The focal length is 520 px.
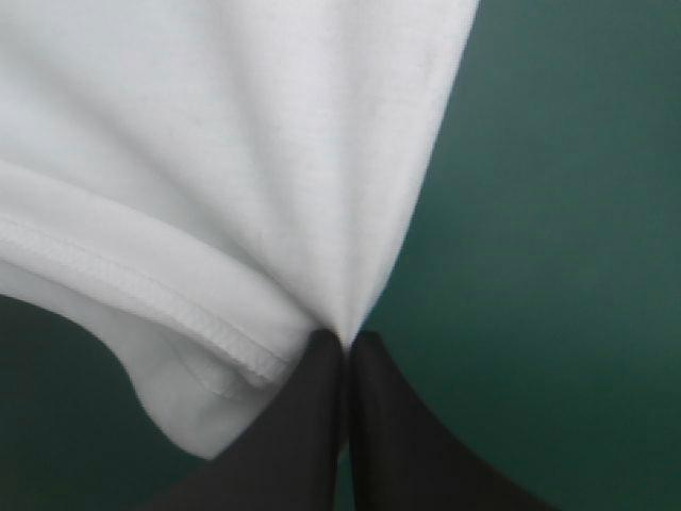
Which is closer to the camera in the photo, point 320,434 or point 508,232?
point 320,434

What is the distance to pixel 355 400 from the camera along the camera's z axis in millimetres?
99

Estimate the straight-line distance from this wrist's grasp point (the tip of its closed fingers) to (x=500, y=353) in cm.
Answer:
13.4

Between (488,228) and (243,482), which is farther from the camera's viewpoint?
(488,228)

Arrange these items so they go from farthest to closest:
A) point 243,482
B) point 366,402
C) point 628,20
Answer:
1. point 628,20
2. point 366,402
3. point 243,482

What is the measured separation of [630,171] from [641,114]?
0.079ft

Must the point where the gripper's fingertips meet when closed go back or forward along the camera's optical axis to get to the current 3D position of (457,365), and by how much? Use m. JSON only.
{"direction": "forward", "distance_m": 0.110}

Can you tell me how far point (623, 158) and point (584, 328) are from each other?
74 millimetres

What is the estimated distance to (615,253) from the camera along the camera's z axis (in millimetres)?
223

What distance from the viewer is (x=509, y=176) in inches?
8.85

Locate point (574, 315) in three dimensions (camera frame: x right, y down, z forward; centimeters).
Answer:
(10.2, 3.7, 23.1)

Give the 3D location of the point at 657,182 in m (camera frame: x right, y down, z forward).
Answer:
(0.130, -0.020, 0.216)

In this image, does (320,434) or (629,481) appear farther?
(629,481)

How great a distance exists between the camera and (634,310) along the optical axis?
22.3cm

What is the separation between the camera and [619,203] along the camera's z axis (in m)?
0.218

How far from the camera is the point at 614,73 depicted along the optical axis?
213 mm

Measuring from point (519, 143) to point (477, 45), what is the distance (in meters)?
0.044

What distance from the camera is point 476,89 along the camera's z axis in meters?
0.220

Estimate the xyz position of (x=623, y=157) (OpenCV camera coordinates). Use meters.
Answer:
(0.116, -0.030, 0.217)

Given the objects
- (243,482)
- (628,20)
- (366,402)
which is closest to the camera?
(243,482)

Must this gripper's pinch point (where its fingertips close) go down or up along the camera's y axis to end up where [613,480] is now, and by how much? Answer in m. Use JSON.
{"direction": "down", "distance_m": 0.079}

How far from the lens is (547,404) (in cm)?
23.1

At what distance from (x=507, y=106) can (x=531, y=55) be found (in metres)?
0.022

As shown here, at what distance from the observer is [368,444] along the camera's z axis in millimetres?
80

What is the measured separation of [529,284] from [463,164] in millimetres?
60

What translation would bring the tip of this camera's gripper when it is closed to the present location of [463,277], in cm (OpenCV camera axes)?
(5.3, -1.2, 10.9)

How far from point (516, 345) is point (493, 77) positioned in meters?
0.117
